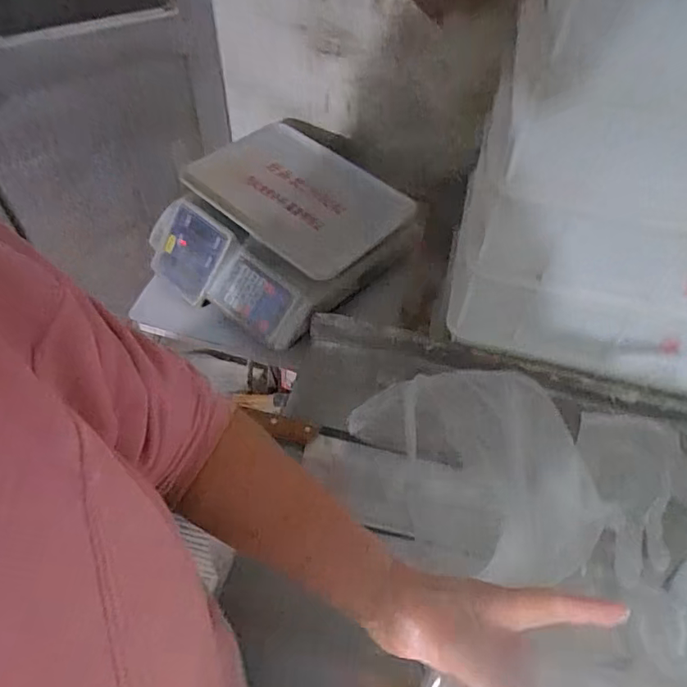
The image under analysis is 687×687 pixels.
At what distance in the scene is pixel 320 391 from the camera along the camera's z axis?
2.639 feet

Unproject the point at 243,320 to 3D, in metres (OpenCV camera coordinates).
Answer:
(-0.152, -0.034, 0.801)

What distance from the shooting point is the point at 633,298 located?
0.602 m

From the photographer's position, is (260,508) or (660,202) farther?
(660,202)

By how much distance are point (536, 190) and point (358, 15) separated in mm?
433

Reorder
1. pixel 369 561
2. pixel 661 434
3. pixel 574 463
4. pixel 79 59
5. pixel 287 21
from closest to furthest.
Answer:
1. pixel 369 561
2. pixel 574 463
3. pixel 661 434
4. pixel 287 21
5. pixel 79 59

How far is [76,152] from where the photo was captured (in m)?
1.050

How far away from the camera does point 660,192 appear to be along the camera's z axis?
499 mm

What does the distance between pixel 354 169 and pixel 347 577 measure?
677mm

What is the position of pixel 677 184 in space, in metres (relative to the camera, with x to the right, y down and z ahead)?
(0.308, -0.147, 0.488)

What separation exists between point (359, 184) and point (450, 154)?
0.223 meters

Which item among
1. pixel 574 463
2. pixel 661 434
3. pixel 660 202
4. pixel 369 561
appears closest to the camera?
pixel 369 561

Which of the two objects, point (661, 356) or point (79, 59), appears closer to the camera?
point (661, 356)

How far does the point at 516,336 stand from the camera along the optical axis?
69.4cm

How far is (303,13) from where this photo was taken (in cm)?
80.9

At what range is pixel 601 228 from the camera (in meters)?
0.541

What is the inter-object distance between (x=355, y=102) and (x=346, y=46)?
0.109m

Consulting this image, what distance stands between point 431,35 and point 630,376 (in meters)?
0.560

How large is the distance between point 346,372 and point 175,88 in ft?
2.262

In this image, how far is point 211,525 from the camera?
390mm

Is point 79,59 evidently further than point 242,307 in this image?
Yes

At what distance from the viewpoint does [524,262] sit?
1.975ft

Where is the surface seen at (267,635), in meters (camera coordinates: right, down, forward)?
(-0.095, 0.366, 0.662)
